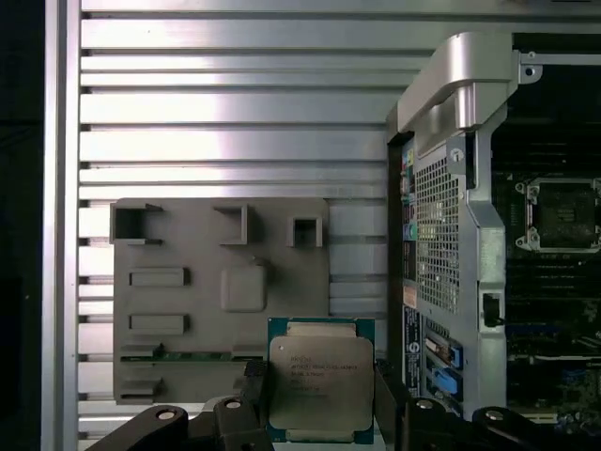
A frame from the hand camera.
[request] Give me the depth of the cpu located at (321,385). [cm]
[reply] Approx. 15.0 centimetres.
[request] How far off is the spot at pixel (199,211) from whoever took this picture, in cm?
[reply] Approx. 38.2 centimetres.
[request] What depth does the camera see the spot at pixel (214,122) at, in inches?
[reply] Approx. 15.4 inches.
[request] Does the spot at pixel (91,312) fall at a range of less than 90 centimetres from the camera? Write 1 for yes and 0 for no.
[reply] 1
